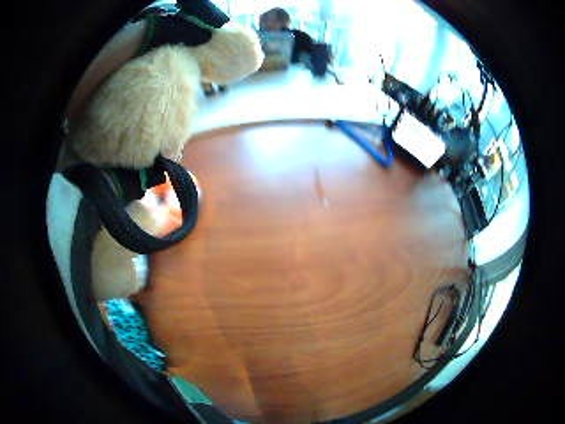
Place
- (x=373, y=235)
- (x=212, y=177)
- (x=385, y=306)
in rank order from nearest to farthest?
(x=385, y=306) → (x=373, y=235) → (x=212, y=177)

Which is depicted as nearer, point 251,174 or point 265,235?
point 265,235

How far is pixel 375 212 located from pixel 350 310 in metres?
0.172

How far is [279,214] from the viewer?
216mm

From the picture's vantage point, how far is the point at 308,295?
152 millimetres

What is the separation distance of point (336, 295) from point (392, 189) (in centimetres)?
25.7

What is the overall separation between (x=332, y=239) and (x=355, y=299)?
95mm

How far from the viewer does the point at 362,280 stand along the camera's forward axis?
0.158 m

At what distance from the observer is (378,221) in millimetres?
211

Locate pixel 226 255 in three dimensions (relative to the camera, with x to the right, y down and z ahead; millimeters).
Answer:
(-89, 76, 181)

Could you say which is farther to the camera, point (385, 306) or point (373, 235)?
point (373, 235)

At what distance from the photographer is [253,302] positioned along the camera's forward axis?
14.7 cm

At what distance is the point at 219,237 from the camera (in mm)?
195

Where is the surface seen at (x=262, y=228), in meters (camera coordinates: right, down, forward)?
(-0.038, 0.038, 0.203)

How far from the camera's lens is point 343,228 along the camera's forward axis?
0.205 meters

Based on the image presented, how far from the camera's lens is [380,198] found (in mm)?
239

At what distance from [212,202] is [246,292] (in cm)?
16.7

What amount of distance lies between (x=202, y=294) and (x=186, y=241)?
9.4 centimetres

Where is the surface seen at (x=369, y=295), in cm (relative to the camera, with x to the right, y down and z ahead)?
(11.7, 13.0, 14.4)

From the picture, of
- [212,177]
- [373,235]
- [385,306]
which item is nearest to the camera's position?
[385,306]

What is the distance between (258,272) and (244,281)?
0.024m

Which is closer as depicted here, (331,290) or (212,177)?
(331,290)

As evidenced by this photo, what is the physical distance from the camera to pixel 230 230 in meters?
0.201
